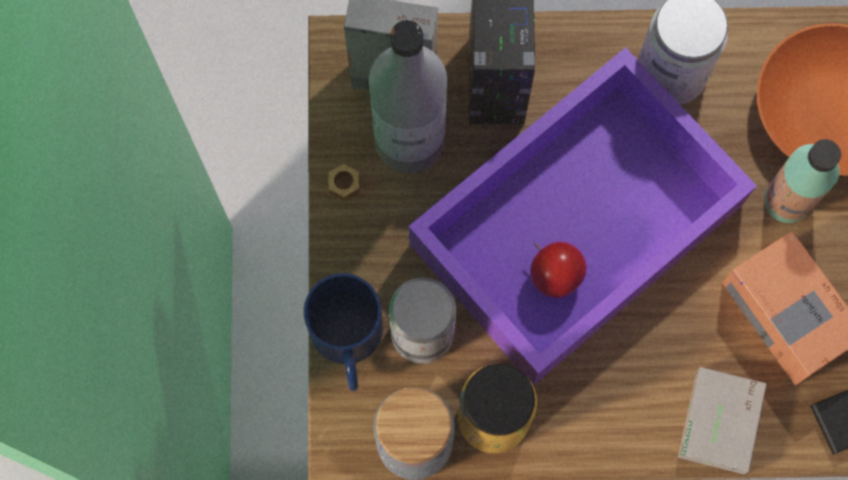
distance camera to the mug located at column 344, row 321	1.65 meters
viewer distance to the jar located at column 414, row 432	1.49 meters
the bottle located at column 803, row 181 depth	1.56 meters
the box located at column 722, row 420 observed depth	1.60 meters
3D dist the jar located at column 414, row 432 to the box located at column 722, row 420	0.33 meters
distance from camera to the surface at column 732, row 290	1.64 meters
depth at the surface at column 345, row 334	1.64 meters
